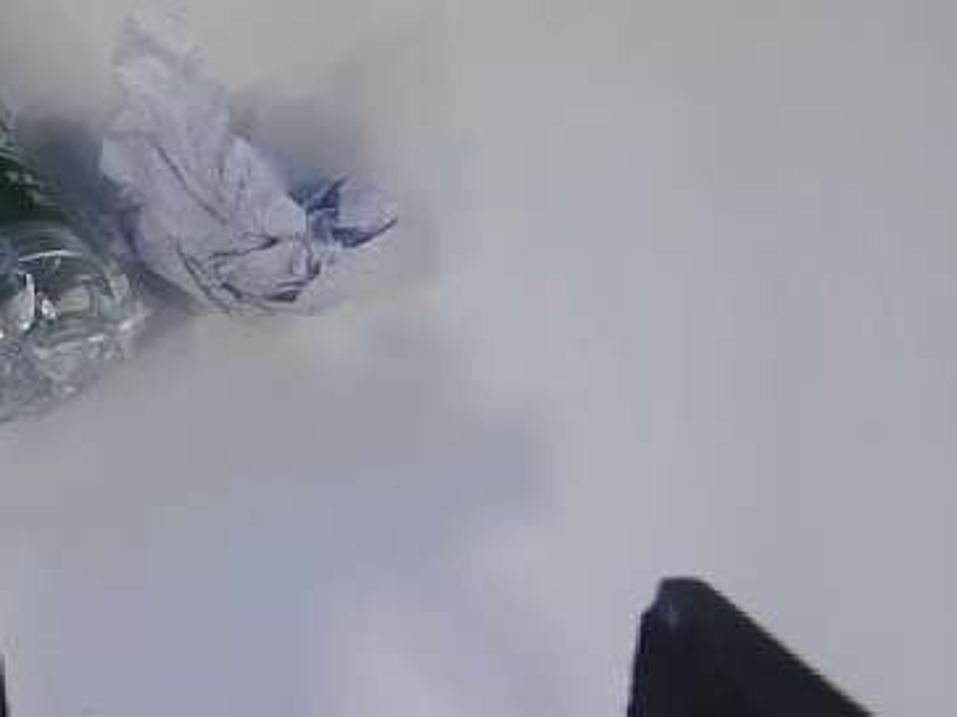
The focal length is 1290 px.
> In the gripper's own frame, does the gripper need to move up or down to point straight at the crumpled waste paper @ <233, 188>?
Move the gripper down.
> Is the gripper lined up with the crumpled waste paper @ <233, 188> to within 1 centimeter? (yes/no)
No.
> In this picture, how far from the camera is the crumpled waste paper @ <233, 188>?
The depth is 31.3 centimeters.
